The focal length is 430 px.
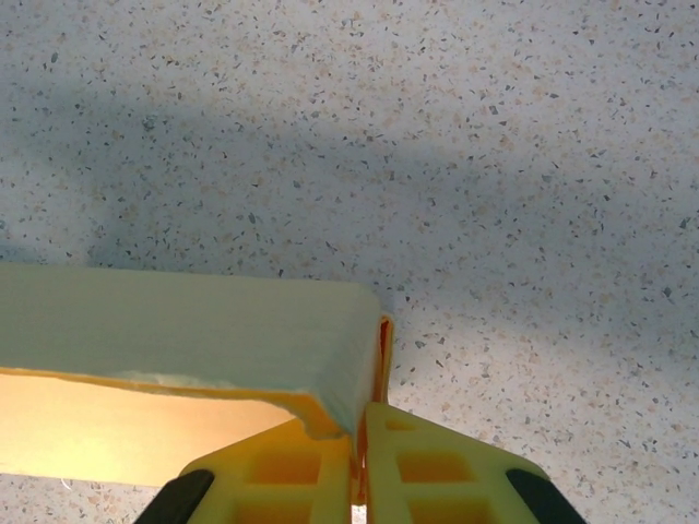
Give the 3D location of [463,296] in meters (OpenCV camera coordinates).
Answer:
(0.051, 0.014, 0.193)

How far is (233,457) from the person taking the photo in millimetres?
67

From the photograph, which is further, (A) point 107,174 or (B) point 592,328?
(A) point 107,174

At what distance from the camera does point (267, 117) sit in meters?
0.206

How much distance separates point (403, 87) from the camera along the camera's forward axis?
202 millimetres

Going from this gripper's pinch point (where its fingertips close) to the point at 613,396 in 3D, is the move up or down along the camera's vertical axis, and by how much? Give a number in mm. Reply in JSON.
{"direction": "down", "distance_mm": 22}

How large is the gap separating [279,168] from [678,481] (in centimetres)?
22.3

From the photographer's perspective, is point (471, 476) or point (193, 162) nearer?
point (471, 476)

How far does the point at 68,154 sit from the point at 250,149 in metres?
0.094

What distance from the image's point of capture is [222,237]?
0.668 ft

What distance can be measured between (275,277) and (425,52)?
0.128 meters

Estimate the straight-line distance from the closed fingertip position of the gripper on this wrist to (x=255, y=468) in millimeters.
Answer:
31

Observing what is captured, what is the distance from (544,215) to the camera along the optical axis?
0.632ft

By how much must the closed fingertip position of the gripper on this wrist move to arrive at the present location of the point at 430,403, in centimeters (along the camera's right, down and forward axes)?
(3.4, 2.6, 9.7)

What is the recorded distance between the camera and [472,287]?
7.59 inches

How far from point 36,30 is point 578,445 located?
0.332 meters

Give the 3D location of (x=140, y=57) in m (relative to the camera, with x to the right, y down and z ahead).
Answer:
(-0.107, -0.106, 0.214)

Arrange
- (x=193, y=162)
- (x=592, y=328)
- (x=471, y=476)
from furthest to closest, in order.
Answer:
(x=193, y=162) → (x=592, y=328) → (x=471, y=476)

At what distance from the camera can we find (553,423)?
18.6 cm

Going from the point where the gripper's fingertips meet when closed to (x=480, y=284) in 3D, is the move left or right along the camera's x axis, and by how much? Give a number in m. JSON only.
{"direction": "right", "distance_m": 0.057}

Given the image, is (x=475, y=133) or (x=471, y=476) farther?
(x=475, y=133)

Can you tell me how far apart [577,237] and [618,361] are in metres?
0.057

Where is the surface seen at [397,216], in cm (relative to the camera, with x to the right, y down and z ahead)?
(2.1, -2.3, 19.8)

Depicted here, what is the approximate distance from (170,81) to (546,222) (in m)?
0.193

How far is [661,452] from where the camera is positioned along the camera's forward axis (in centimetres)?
18.1

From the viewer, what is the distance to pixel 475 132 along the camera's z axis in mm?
198

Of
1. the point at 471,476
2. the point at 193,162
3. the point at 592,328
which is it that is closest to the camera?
the point at 471,476
